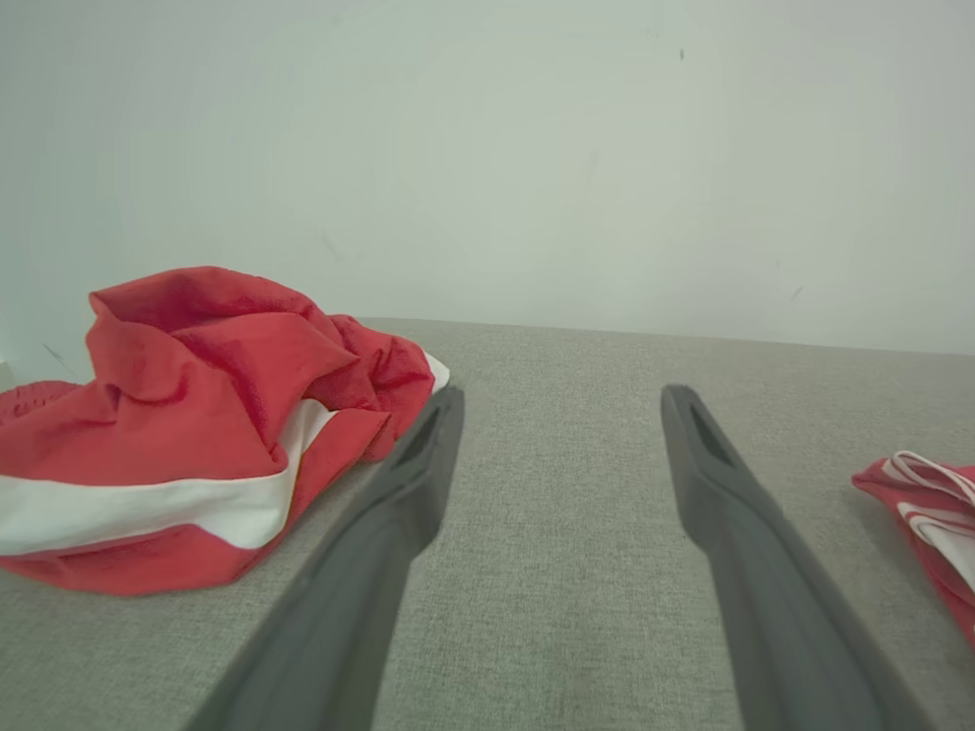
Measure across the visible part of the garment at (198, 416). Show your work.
Real span ≈ 17.5 cm
Endpoints: (44, 581), (309, 300)
Apparent span = √((309 − 44)² + (581 − 300)²) = 386 px
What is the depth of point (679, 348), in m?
0.430
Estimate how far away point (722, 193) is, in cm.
55.3
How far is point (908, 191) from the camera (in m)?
0.541
